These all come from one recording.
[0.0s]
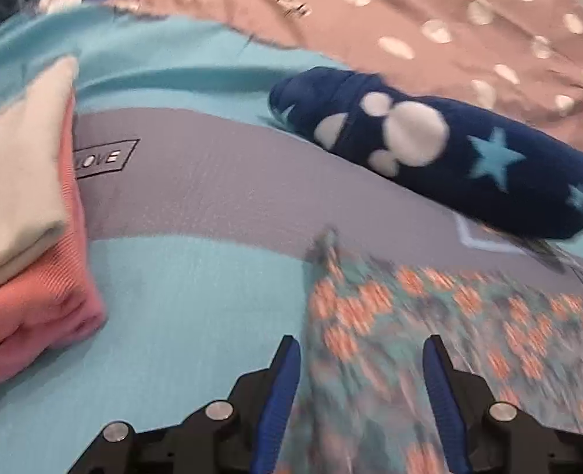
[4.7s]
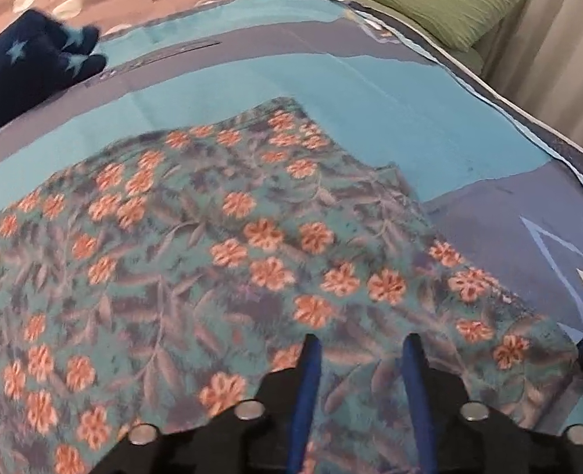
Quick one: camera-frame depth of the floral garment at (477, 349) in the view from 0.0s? around 17.5 centimeters
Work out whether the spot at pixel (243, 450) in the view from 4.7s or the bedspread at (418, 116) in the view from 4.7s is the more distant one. the bedspread at (418, 116) in the view from 4.7s
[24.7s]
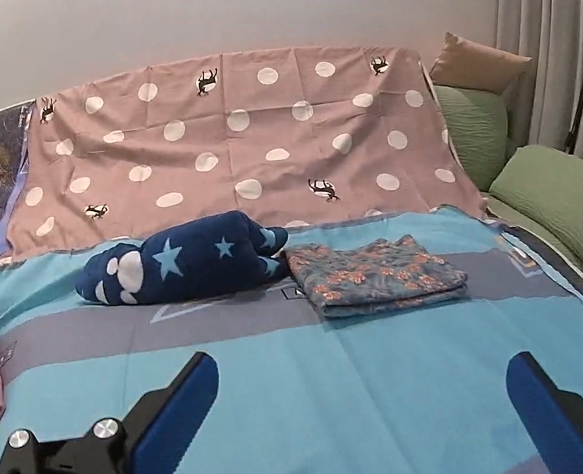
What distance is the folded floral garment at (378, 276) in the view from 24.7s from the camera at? around 47.0 centimeters
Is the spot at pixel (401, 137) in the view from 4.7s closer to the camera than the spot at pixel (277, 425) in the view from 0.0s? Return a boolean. false
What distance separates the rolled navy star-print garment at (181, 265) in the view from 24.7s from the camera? around 49.5 centimeters
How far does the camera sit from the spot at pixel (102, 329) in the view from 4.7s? around 16.3 centimeters
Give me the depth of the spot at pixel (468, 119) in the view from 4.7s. around 38.8 centimeters
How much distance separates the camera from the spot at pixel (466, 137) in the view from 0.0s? around 28.7 centimeters
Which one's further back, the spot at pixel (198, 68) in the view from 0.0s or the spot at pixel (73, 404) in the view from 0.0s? the spot at pixel (198, 68) in the view from 0.0s
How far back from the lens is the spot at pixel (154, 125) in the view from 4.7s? around 26.6 centimeters
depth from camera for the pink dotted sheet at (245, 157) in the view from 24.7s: around 100.3 centimeters
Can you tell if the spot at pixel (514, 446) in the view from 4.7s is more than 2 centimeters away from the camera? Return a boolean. true
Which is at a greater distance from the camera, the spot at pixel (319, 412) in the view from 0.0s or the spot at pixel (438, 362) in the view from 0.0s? the spot at pixel (319, 412) in the view from 0.0s
